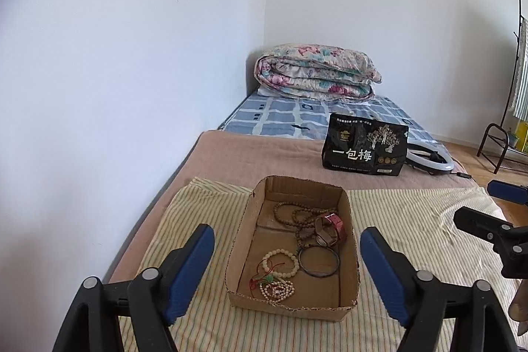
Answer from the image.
Can I get the width of the black snack bag @ (x=365, y=149) (inches)? No need to be exact. Don't use digits.
Six inches.
Find the distance between the red-strapped watch @ (x=332, y=225) and the camera. Report lengths in inches. No need to be exact. Don't use digits.
Fourteen inches.
Between the folded floral quilt @ (x=317, y=72) and the red-strapped watch @ (x=332, y=225), what's the distance (inches)? No need to be exact. Don't use digits.
Forty-two inches.
Find the distance between the black snack bag @ (x=365, y=149) and the camera. Report lengths in inches. No need to be exact. Don't use digits.
Twenty-three inches.
